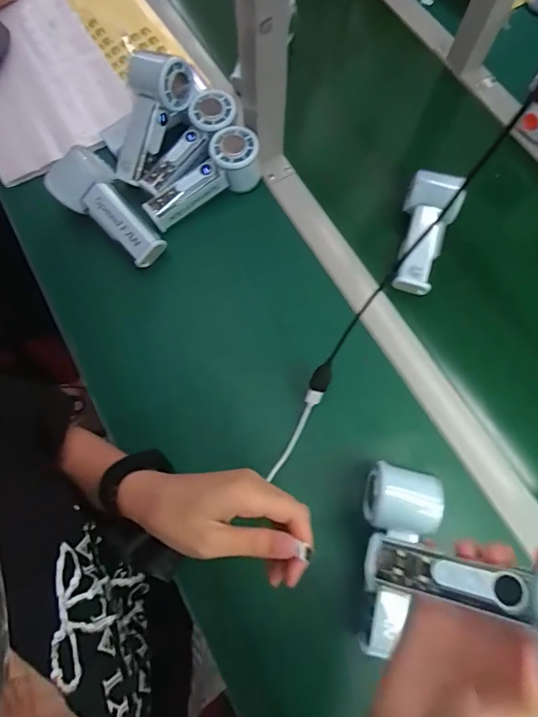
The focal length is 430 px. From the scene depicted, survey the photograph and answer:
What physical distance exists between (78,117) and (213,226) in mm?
290

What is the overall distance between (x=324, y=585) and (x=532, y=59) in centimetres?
88.1

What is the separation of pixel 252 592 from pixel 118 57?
0.705 m

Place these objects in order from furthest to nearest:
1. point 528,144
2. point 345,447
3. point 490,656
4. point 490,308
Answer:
point 490,308
point 528,144
point 345,447
point 490,656

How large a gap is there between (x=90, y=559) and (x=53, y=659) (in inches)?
2.81

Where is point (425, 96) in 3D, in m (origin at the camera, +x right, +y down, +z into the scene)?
(0.335, -0.564, 0.852)

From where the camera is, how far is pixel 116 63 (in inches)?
23.08

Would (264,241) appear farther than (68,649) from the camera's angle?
Yes

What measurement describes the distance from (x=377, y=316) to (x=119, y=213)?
32.7 centimetres

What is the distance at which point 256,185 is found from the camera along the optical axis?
53.2 centimetres

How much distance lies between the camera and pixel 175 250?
0.517 m

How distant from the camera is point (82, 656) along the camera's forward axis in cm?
28.9

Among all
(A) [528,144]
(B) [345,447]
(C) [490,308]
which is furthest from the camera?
(C) [490,308]

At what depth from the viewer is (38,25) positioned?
61.0cm

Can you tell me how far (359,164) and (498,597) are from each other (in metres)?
1.027

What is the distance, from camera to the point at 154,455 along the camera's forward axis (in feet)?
1.240

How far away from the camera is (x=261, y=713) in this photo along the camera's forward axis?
391mm

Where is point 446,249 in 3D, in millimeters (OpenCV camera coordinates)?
(329, -204, 765)

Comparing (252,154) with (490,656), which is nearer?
(490,656)

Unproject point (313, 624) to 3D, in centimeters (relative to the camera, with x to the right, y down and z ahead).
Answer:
(4.3, 24.4, 42.6)

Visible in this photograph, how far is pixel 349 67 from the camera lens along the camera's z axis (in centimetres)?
86.9

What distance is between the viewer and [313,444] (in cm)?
48.1
